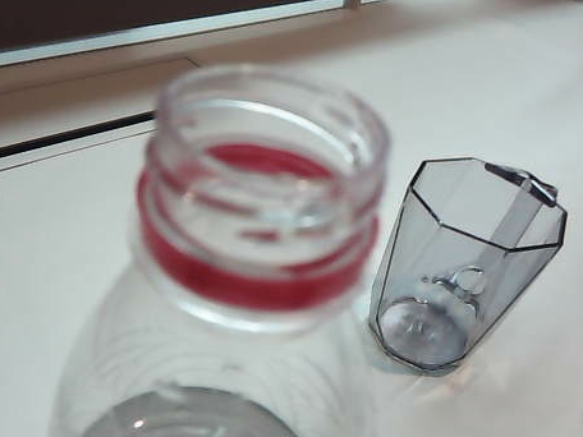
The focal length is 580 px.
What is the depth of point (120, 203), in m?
0.416
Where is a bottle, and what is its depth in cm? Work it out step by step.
Location: (229, 348)
Opposite edges: (87, 323), (355, 340)
Span in the image = sqrt((355 - 87)^2 + (340 - 323)^2) = 269 px
True span ≈ 15.7 cm
Depth = focal length * true span / span in the image = 580 * 15.7 / 269 = 33.9 cm
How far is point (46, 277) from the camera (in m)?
0.352
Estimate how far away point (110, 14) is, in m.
0.576
